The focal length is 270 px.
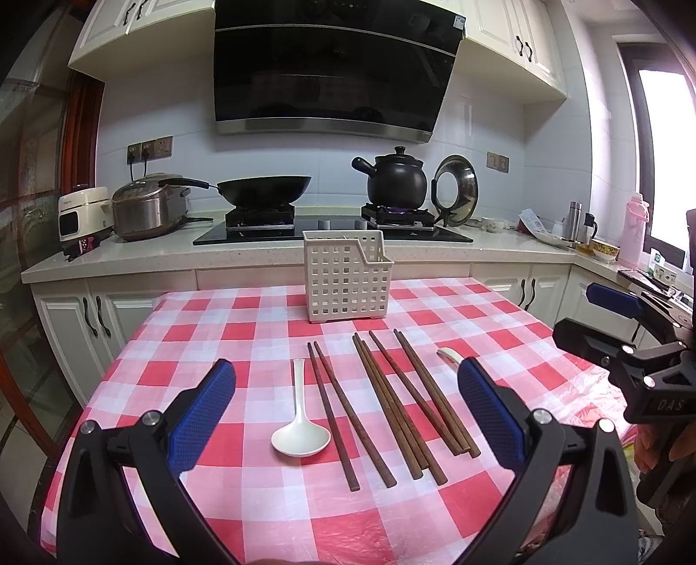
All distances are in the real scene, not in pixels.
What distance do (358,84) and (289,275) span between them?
0.777 metres

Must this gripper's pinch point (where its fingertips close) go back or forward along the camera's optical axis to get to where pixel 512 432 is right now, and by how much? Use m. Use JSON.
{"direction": "back", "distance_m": 0.068}

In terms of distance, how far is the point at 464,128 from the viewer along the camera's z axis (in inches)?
44.11

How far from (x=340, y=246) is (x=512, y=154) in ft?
4.752

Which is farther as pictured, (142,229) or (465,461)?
(142,229)

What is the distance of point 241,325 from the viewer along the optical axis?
441mm

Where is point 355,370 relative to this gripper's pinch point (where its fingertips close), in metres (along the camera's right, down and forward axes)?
(0.012, 0.077, 0.217)

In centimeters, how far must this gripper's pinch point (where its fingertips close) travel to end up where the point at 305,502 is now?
15.6

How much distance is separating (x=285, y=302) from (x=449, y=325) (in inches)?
12.73

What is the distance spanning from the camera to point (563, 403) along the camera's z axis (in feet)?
0.824

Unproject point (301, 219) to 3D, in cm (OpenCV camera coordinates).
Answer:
(-16.6, -24.6, 95.6)

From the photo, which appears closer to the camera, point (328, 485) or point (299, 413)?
point (328, 485)

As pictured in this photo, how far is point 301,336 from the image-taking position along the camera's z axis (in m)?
0.422

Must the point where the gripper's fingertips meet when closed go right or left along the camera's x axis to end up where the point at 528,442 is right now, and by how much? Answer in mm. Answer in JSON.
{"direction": "right", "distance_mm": 55}

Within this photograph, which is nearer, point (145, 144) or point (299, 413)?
point (299, 413)

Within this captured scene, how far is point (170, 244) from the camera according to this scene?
0.620 m

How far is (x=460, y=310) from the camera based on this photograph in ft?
1.725

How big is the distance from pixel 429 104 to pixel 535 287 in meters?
0.845

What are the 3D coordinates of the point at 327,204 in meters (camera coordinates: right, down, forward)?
(-0.085, -0.362, 1.143)

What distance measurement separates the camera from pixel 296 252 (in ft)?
1.908

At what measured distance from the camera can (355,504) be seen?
17.0 cm

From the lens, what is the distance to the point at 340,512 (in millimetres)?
162

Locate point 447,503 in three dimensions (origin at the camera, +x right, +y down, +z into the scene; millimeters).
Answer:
(87, 189, 163)

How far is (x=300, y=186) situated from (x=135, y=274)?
0.534 metres

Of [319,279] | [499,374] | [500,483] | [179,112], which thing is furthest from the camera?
[179,112]

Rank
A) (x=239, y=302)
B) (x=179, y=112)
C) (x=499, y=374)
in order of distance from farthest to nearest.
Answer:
(x=179, y=112) → (x=239, y=302) → (x=499, y=374)

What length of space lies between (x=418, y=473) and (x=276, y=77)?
1.111 meters
